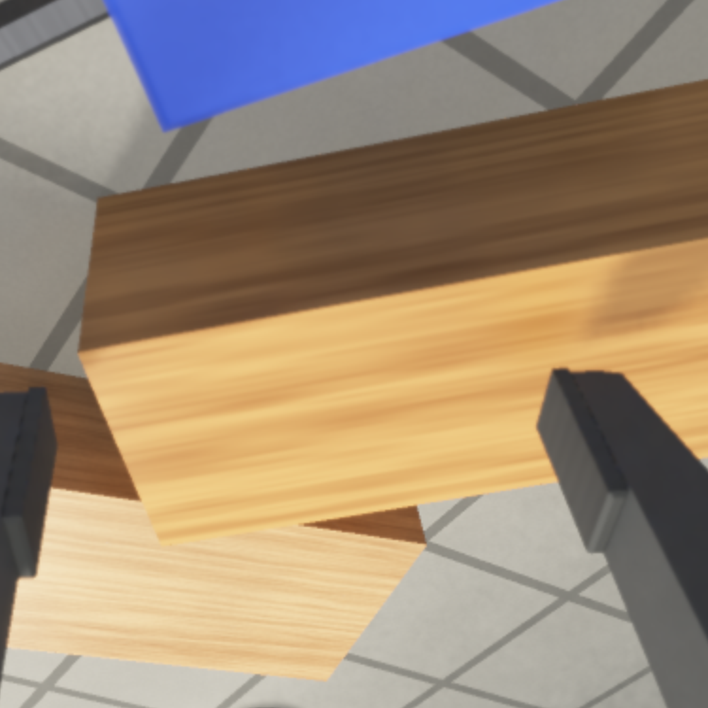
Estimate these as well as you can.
The block at (469, 299) closer than 6 cm to the fingertips? yes
The spot at (246, 676) closer than 20 cm to the fingertips? yes
The spot at (46, 703) closer than 10 cm to the fingertips? no
